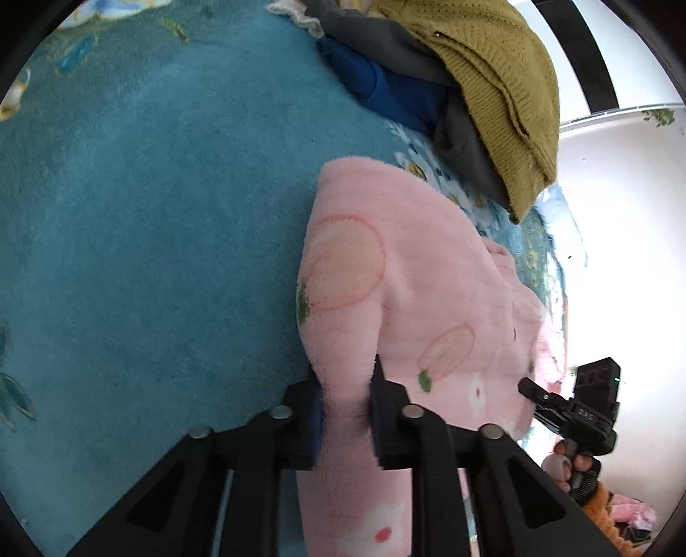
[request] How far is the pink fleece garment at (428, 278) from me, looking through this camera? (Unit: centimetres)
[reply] Around 13.6 centimetres.
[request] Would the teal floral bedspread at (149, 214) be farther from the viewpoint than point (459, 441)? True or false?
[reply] true
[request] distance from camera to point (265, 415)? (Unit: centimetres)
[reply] It's about 7.5 centimetres away.
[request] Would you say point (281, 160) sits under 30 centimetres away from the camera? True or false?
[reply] true
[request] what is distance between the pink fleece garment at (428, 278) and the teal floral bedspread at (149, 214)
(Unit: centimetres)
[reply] Looks like 14.5 centimetres.
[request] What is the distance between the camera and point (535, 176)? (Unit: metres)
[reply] That's 0.276 metres.
